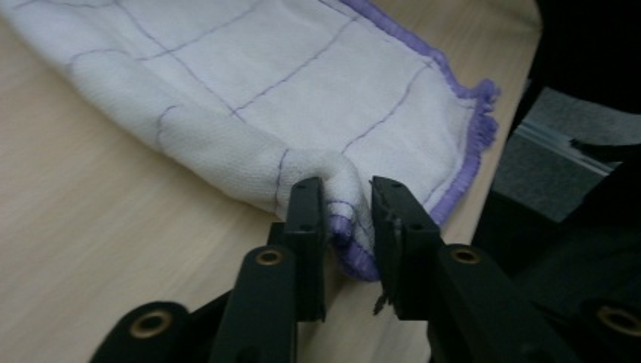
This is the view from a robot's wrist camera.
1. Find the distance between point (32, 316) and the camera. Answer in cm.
Estimated at 9.4 centimeters.
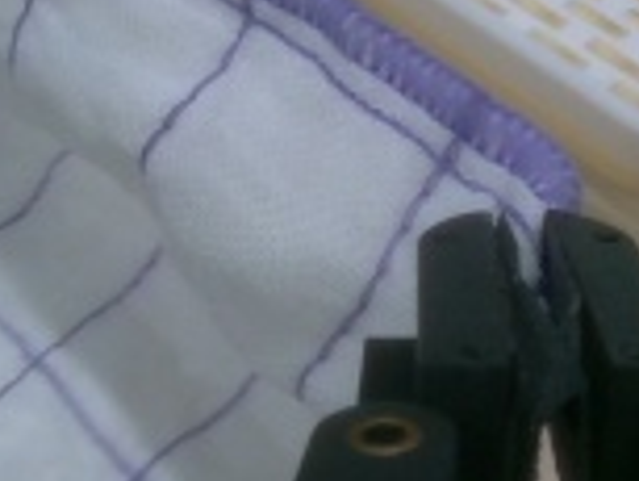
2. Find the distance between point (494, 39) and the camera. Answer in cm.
Estimated at 24.9 centimeters.
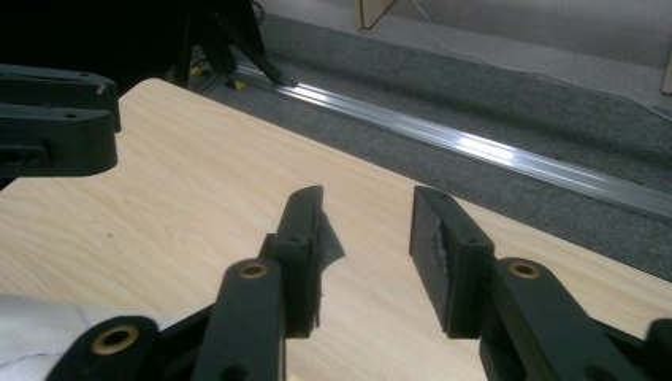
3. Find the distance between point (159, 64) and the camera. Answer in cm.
Estimated at 121.6 centimeters.
